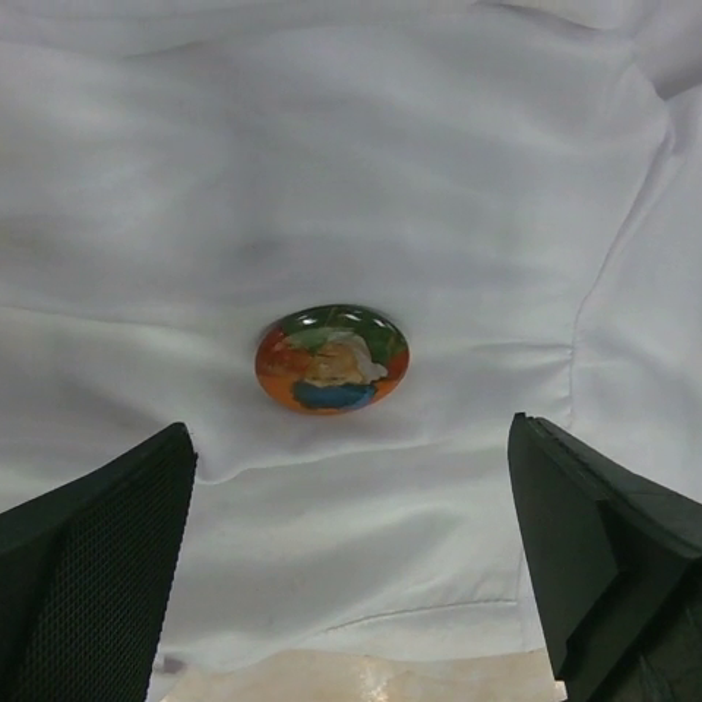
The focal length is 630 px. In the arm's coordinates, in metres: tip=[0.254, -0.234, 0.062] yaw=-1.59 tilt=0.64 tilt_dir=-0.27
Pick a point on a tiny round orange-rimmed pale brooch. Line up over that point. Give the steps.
Tiny round orange-rimmed pale brooch: at (332, 351)
Where the gripper would land: (335, 384)
Gap right in the picture ≈ 0.000 m
Gap up in the picture ≈ 0.010 m
Picture right, in the arm's axes = (cos(yaw), sin(yaw)) = (cos(-1.59), sin(-1.59)) = (-0.019, -1.000)
Picture up, in the arm's axes = (-sin(yaw), cos(yaw)) = (1.000, -0.019)
Move = gap right * picture right + gap up * picture up = 0.000 * (-0.019, -1.000) + 0.010 * (1.000, -0.019) = (0.010, 0.000) m
New position = tip + move = (0.254, -0.234) + (0.010, 0.000) = (0.264, -0.234) m
Length of the move = sqrt(0.010^2 + 0.000^2) = 0.010 m
Lined up before moving (within 0.02 m)? 0.010 < 0.02, so yes
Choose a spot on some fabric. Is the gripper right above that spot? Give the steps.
Fabric: at (629, 190)
Where the gripper would land: (335, 384)
Gap right in the picture ≈ 0.094 m
Gap up in the picture ≈ 0.055 m
Picture right, in the arm's axes = (cos(yaw), sin(yaw)) = (cos(-1.59), sin(-1.59)) = (-0.019, -1.000)
Picture up, in the arm's axes = (-sin(yaw), cos(yaw)) = (1.000, -0.019)
Move = gap right * picture right + gap up * picture up = 0.094 * (-0.019, -1.000) + 0.055 * (1.000, -0.019) = (0.053, -0.095) m
New position = tip + move = (0.254, -0.234) + (0.053, -0.095) = (0.307, -0.329) m
Length of the move = sqrt(0.053^2 + (-0.095)^2) = 0.109 m
Lined up (within 0.02 m)? 0.109 >= 0.02, so no
